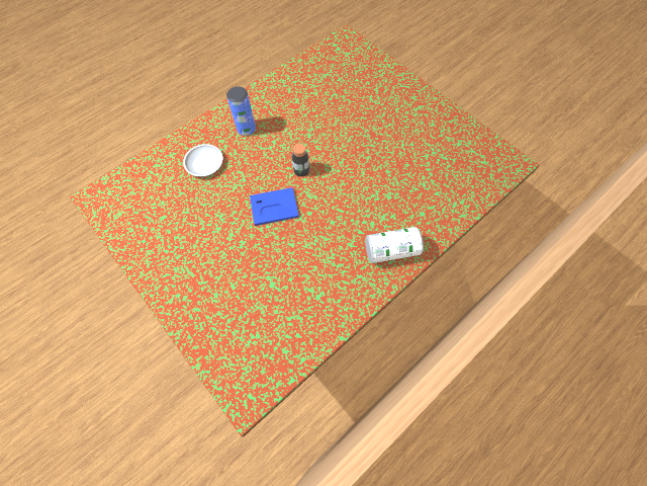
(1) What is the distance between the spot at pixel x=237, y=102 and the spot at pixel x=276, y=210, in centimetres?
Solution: 28.5 cm.
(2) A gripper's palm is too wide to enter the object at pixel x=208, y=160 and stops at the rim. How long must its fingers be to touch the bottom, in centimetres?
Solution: 1.6 cm.
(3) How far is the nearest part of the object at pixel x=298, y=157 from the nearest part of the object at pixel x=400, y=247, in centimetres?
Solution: 24.6 cm.
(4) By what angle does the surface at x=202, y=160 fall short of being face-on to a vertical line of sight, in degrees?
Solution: 1°.
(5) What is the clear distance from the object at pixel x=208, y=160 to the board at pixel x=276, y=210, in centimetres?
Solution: 11.7 cm.
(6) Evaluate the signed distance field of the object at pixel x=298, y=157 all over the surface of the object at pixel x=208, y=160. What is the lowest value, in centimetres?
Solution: 18.8 cm.
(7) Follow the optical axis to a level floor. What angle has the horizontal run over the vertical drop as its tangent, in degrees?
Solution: 25°.
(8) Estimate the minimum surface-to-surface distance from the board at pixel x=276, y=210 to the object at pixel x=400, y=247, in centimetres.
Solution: 17.9 cm.
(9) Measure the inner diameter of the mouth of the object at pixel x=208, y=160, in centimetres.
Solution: 9.6 cm.
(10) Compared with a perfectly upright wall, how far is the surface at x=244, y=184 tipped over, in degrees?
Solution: 90°.
